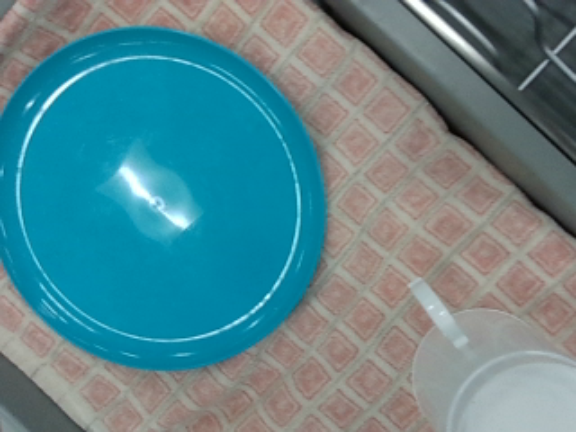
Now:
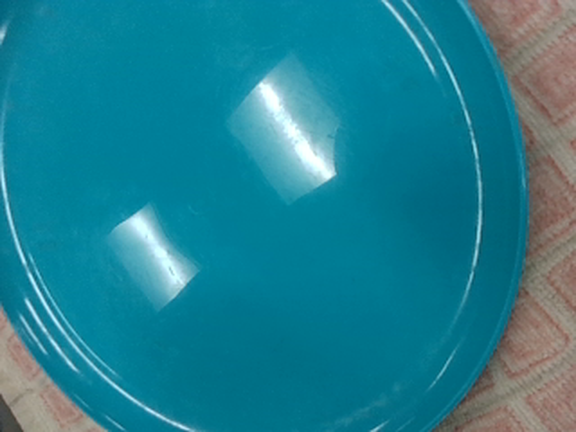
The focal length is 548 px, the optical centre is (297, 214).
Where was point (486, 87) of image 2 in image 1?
[294, 123]
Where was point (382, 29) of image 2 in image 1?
[243, 103]
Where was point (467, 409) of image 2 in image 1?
[316, 281]
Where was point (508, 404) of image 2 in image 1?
[334, 272]
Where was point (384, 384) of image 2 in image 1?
[274, 279]
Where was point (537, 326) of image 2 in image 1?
[338, 230]
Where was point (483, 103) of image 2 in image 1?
[294, 131]
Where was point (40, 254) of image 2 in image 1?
[47, 261]
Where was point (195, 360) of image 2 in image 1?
[164, 301]
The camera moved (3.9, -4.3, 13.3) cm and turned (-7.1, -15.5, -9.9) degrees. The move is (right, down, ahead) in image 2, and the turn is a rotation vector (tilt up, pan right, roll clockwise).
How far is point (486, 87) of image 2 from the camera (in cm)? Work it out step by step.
In image 1: (294, 123)
Lens distortion: small
With the camera's turn undone = (294, 123) rotated by (7.1, 15.5, 9.9) degrees = (471, 60)
Disparity in y = 60 - 87 = -27 px
Pixels from centre = 60 - 214 = -154 px
Depth = (focal length * move down - pixels from centre * move ahead) / disparity = (548 * (-4.3) - (-154) * 13.3) / (-27) = (-2356.4 - (-2048.2)) / (-27) = -308.2 / (-27) = 11.4 cm
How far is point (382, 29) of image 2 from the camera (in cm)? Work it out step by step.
In image 1: (243, 103)
Lens distortion: small
With the camera's turn undone = (243, 103) rotated by (7.1, 15.5, 9.9) degrees = (420, 33)
Disparity in x = 420 - 382 = 38 px
Pixels from centre = 420 - 297 = 123 px
Depth = (focal length * move right - pixels from centre * move ahead) / disparity = (548 * 3.9 - 123 * 13.3) / 38 = (2137.2 - 1635.9) / 38 = 501.3 / 38 = 13.2 cm
